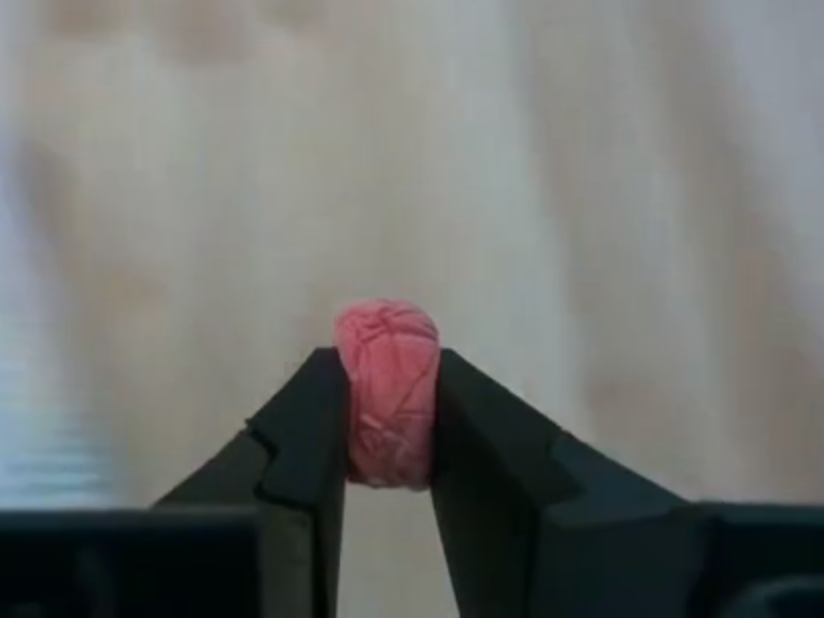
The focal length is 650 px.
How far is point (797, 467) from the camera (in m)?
0.235
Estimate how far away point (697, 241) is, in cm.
26.1
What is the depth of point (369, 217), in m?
0.278
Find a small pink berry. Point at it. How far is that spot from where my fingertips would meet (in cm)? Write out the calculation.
Where the fingertips would meet: pixel (382, 377), depth ≈ 11.0 cm
Small pink berry: pixel (389, 389), depth ≈ 9.2 cm
Ahead = object depth − fingertip depth = 9.2 − 11.0 = -1.8 cm
Right of the fingertips ≈ -0.1 cm
Down from the fingertips ≈ -0.1 cm
Distance = √(ahead² + right² + down²) = √((-1.8)² + (-0.1)² + (-0.1)²) = 1.8 cm
